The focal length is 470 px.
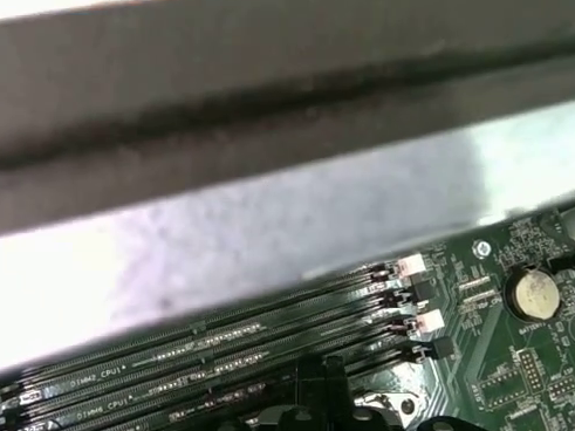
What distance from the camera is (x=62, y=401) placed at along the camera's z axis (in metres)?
0.154

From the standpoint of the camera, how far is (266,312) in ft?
0.560

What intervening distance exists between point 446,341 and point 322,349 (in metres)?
0.044

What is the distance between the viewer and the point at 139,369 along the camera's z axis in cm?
16.0

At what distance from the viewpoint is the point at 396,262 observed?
16.9 centimetres

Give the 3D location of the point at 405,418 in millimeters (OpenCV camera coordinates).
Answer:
(44, 75, 172)

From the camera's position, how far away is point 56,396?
6.06 inches

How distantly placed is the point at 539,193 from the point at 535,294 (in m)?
0.179

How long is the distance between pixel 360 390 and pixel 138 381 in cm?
7.8

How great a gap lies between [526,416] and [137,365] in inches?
5.85

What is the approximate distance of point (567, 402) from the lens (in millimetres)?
186

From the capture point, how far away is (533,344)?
0.188 m

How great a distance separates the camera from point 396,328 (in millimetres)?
175

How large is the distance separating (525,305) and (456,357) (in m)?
0.035

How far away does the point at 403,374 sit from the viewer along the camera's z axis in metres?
0.176

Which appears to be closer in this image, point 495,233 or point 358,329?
point 358,329

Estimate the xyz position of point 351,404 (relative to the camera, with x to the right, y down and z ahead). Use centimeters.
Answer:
(1.7, 4.9, 12.1)

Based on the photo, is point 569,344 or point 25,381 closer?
point 25,381

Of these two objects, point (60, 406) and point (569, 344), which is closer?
point (60, 406)

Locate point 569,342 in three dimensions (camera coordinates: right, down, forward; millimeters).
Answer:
(117, 53, 191)

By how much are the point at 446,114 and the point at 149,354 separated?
153 mm
